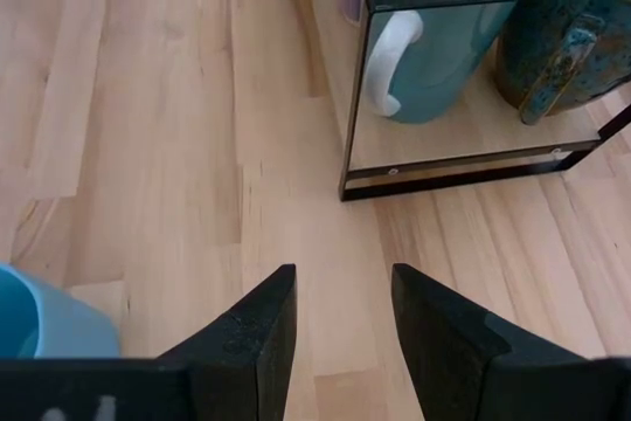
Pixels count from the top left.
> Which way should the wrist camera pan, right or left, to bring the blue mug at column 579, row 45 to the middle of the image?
Right
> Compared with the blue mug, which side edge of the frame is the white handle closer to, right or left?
Left
